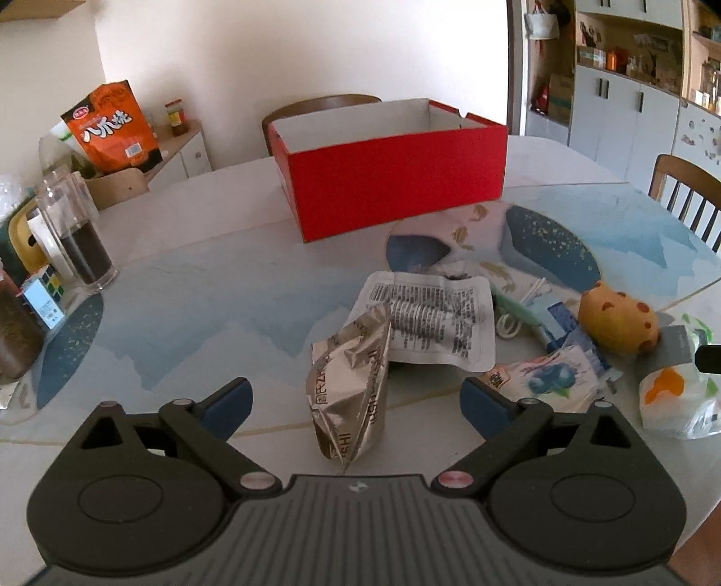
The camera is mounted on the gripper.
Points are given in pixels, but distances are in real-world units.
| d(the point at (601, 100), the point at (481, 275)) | 88 inches. |
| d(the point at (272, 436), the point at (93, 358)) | 9 inches. |
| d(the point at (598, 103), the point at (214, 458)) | 99 inches. |
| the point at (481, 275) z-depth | 12 inches. |
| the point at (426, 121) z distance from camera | 20 inches. |
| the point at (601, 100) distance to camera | 57 inches. |
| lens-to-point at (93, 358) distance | 10 inches. |
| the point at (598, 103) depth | 58 inches. |
